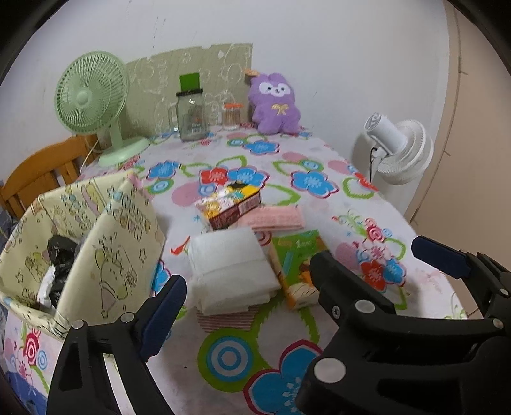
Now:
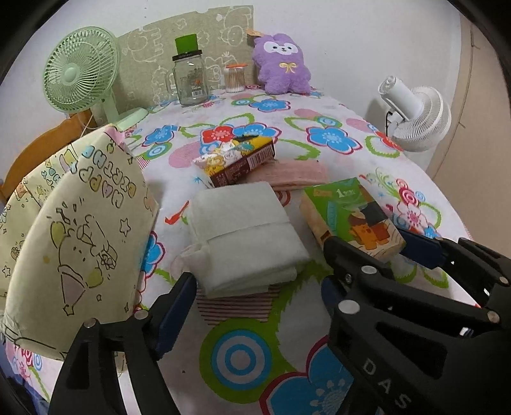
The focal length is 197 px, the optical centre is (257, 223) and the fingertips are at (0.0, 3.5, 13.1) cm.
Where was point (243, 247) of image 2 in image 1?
[230, 279]
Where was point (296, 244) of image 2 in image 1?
[269, 276]
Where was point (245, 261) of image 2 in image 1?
[231, 289]
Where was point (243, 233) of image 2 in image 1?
[230, 269]
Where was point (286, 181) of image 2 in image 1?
[268, 224]
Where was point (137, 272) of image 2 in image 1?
[149, 290]
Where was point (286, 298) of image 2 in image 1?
[264, 314]
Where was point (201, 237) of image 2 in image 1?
[199, 271]
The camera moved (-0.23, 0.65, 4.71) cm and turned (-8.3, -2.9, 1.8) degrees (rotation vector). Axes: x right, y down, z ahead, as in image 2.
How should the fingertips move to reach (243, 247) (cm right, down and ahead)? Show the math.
Same point in image 1: (230, 279)
Lens distortion: small
Without the rotation = (230, 279) rotated by (8.3, 2.9, -1.8) degrees = (242, 250)
Parallax in y = 250 − 247 = 3 px, too small to triangulate
Depth by eye ≈ 11.7 cm
Right of the camera = (x − centre x) × depth / focal length = (243 − 257) × 11.7 / 197 = -0.8 cm
Down from the camera = (y − centre y) × depth / focal length = (247 − 223) × 11.7 / 197 = 1.4 cm
From the fingertips = (right, down, depth) − fingertips = (-0.8, 1.4, 11.7) − (0.0, 3.5, 13.1) = (-0.8, -2.1, -1.4) cm
Would the fingertips close on that exact spot? no
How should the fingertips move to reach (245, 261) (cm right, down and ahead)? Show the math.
Same point in image 1: (231, 289)
Lens distortion: small
Without the rotation = (231, 289) rotated by (8.3, 2.9, -1.8) degrees = (243, 259)
Parallax in x = 243 − 245 = -2 px, too small to triangulate
Depth by eye ≈ 11.2 cm
Right of the camera = (x − centre x) × depth / focal length = (245 − 257) × 11.2 / 197 = -0.7 cm
Down from the camera = (y − centre y) × depth / focal length = (261 − 223) × 11.2 / 197 = 2.2 cm
From the fingertips = (right, down, depth) − fingertips = (-0.7, 2.2, 11.2) − (0.0, 3.5, 13.1) = (-0.7, -1.3, -1.9) cm
Would the fingertips close on that exact spot? maybe
